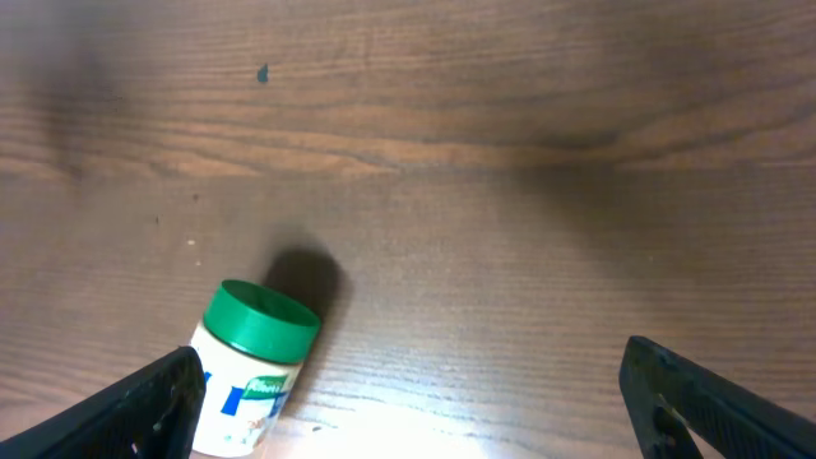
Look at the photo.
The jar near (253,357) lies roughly 6.3 inches from the fingertips.
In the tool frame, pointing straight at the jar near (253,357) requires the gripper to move down.
